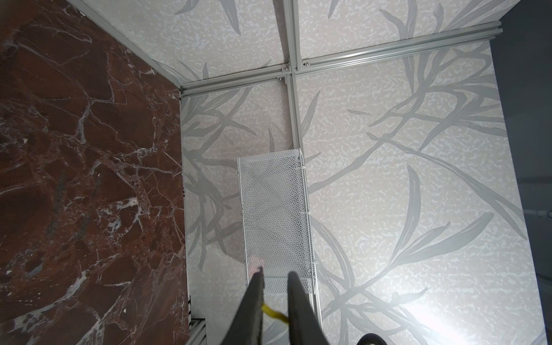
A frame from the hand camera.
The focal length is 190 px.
<question>Using depth, how far is the point at <47, 226> from the point at <156, 250>, in centimetres?</question>
<answer>About 22.2 cm</answer>
<question>The point at <47, 226> nearer to the lens than the point at <207, 139>? Return a boolean.</question>
<answer>True</answer>
<question>In terms of depth, which comes first from the camera: the point at <156, 250> or the point at <99, 302>?</question>
<answer>The point at <99, 302></answer>
<question>Which is closer: the point at <132, 139>, the point at <435, 256>?</question>
<answer>The point at <132, 139></answer>
